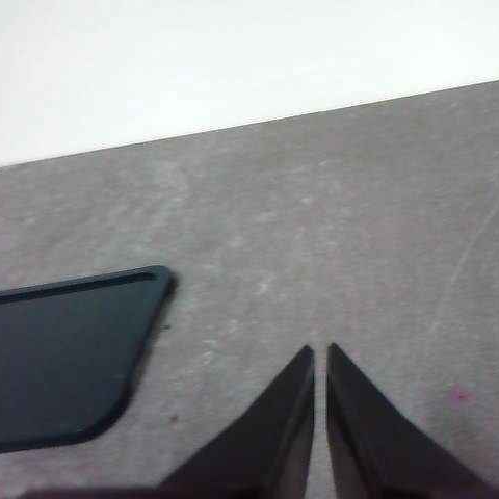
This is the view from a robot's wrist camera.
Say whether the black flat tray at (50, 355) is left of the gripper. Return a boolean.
true
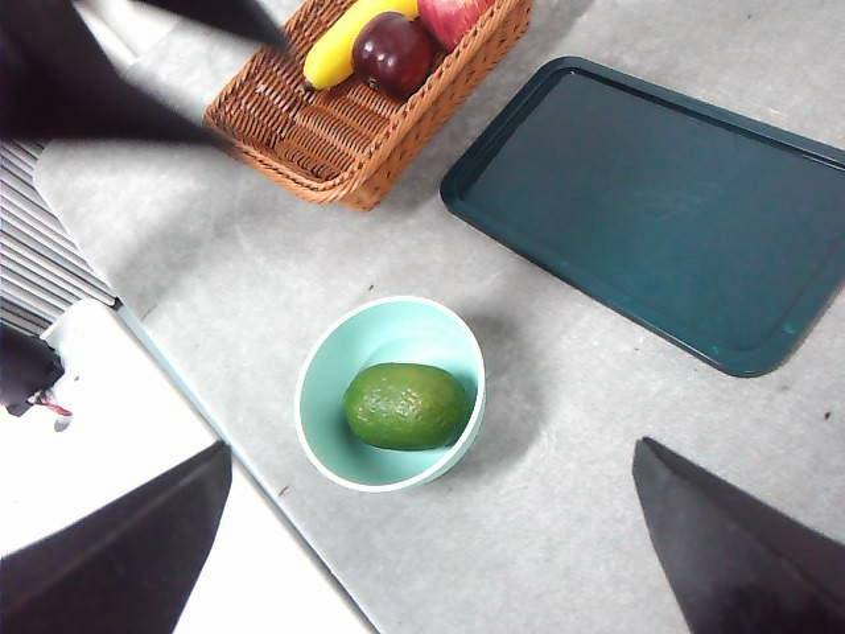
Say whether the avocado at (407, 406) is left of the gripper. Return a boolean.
true
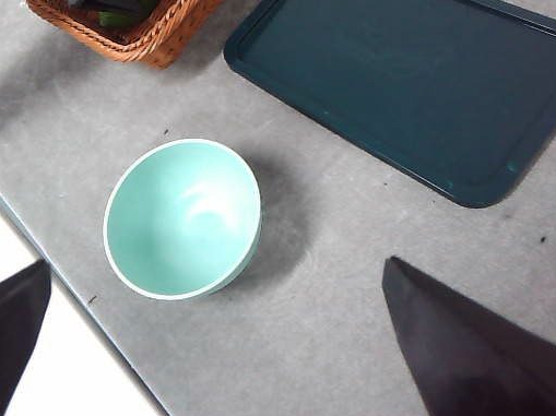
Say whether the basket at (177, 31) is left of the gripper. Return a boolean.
true
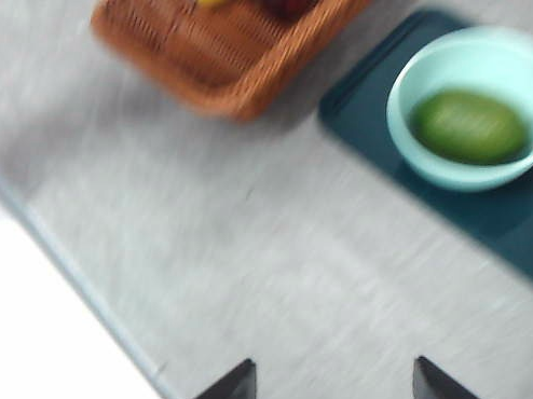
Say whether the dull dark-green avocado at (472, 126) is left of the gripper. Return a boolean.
false
